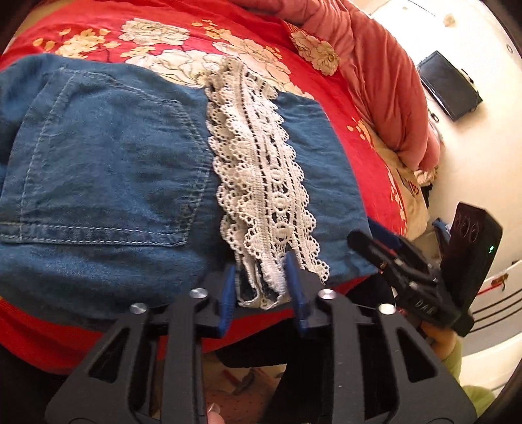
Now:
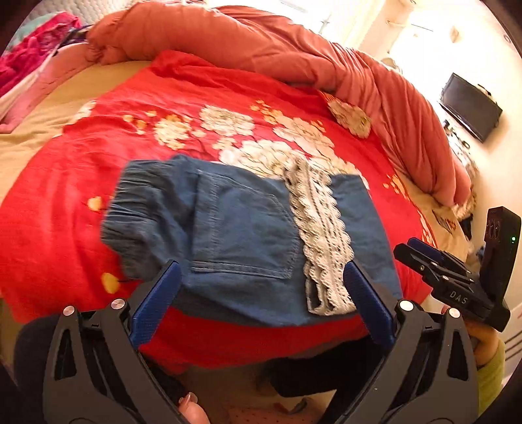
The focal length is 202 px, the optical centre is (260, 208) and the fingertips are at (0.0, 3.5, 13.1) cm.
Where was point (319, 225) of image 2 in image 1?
[249, 145]
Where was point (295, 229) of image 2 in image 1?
[206, 155]
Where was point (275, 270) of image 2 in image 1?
[154, 231]
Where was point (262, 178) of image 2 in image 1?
[170, 82]
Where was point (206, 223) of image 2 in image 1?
[28, 146]
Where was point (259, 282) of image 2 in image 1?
[117, 258]
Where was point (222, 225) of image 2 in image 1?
[54, 146]
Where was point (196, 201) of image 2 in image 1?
[27, 111]
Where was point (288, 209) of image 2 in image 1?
[198, 123]
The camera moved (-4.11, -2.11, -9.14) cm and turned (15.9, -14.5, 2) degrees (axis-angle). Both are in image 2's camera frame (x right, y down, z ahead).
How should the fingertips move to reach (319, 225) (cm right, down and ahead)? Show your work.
In image 1: (249, 145)
Lens distortion: too large to triangulate
Estimated depth: about 21.9 cm
Right of the camera: about 6.6 cm
Down from the camera: about 1.9 cm
Offset = (right, down, depth) - fingertips = (6.6, 1.9, 21.9) - (0.0, 3.5, 13.1) = (6.6, -1.6, 8.8) cm
Would the fingertips close on that exact spot? no
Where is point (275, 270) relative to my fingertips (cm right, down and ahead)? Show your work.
In image 1: (154, 231)
Lens distortion: too large to triangulate
Estimated depth: about 17.9 cm
Right of the camera: about 1.4 cm
Down from the camera: about 5.7 cm
Offset = (right, down, depth) - fingertips = (1.4, 5.7, 17.9) - (0.0, 3.5, 13.1) = (1.4, 2.2, 4.8) cm
Would the fingertips close on that exact spot? no
